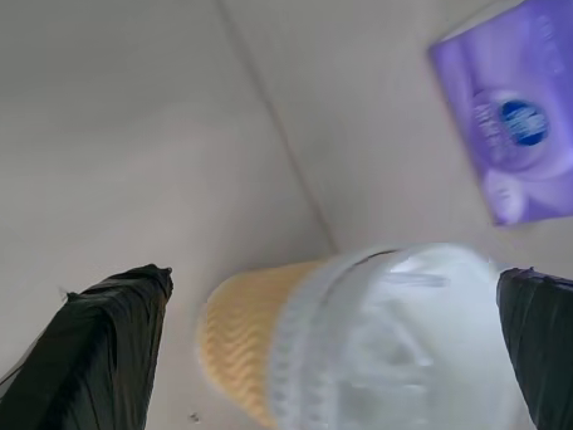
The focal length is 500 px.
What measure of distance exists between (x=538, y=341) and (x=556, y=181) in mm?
237

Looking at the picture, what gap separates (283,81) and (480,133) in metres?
0.14

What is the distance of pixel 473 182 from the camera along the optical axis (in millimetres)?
337

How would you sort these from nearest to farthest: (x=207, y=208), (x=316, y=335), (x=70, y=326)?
(x=70, y=326) → (x=316, y=335) → (x=207, y=208)

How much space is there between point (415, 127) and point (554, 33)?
0.09 m

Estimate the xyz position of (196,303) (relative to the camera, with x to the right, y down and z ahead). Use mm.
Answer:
(-38, 37, 206)

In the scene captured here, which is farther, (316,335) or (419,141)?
(419,141)

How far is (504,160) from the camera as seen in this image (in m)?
0.31

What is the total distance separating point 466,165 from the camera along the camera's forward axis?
0.34m

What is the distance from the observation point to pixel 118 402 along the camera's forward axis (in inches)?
2.88

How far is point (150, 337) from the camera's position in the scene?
0.09 m

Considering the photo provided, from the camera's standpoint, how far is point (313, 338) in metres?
0.14

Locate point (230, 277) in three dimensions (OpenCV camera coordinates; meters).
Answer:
(-0.025, 0.028, 0.218)

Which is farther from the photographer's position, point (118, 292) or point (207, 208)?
point (207, 208)

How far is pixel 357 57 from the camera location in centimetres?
28.6

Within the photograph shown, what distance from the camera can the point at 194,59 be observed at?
0.22 m

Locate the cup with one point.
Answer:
(363, 381)
